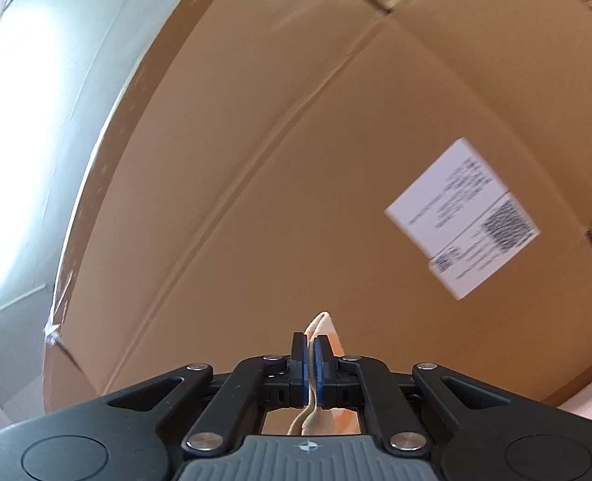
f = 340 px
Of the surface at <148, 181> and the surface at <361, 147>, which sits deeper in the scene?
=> The surface at <148, 181>.
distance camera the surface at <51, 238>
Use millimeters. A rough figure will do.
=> 1406 mm.
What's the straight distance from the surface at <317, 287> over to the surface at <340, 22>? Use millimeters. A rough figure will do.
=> 204 mm.
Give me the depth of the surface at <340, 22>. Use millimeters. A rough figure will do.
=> 208 mm.
